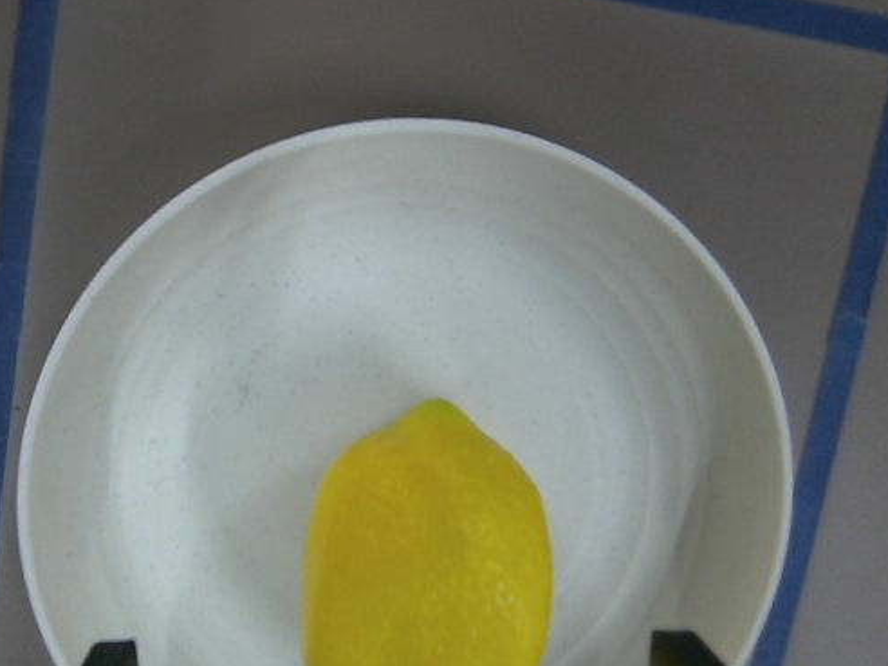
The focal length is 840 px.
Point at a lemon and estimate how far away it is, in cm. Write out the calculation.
Pixel: (426, 585)
Edge pixels: (304, 587), (551, 596)
Apparent span = √((551 − 304)² + (596 − 587)²) = 247 px
True span ≈ 5.8 cm
Depth = focal length × true span ÷ apparent span = 840 × 5.8 ÷ 247 = 19.7 cm
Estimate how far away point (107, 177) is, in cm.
22.6
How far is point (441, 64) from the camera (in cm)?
22.2
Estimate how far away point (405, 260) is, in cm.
22.7
